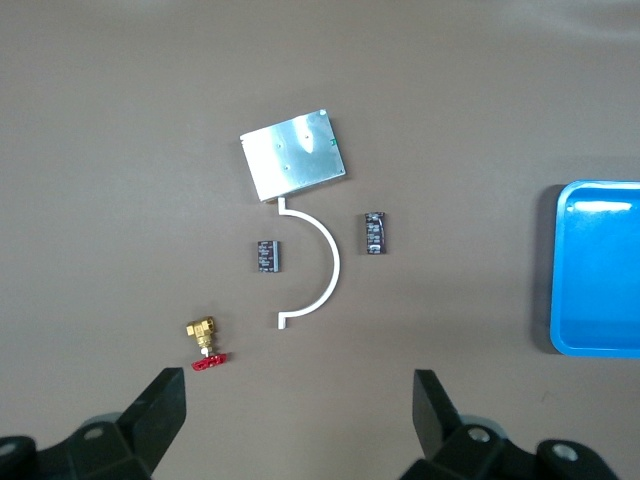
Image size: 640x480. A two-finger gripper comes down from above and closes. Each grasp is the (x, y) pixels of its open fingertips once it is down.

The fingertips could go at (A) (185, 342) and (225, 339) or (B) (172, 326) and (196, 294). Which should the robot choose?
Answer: A

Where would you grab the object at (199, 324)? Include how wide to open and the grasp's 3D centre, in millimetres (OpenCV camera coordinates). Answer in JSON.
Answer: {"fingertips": [[194, 343], [220, 337]], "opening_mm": 42, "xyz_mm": [-178, 149, 597]}

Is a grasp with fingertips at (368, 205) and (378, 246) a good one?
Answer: No

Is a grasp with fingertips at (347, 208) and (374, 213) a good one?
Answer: No

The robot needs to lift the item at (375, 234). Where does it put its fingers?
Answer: [[359, 234], [388, 232]]

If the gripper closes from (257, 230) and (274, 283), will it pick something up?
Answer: Yes

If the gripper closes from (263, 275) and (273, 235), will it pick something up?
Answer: Yes

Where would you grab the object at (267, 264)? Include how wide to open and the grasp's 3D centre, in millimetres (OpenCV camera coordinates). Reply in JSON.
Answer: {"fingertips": [[253, 257], [285, 254]], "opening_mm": 48, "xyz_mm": [-82, 18, 594]}

